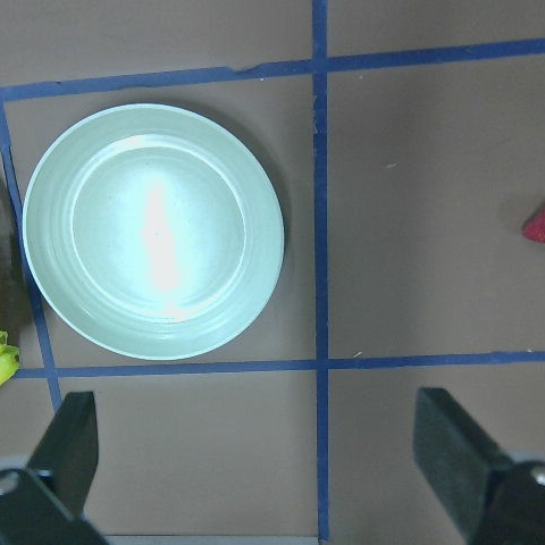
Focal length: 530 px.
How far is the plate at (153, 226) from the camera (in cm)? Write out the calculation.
Real size: about 19.4 cm
Edge pixels: (23, 231), (283, 231)
Size in pixels = 283 - 23 = 260 px
Distance = focal length * real size / size in pixels = 530 * 19.4 / 260 = 39.5 cm
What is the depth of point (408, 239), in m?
0.405
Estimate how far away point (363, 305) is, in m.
0.427
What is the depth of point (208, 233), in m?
0.407
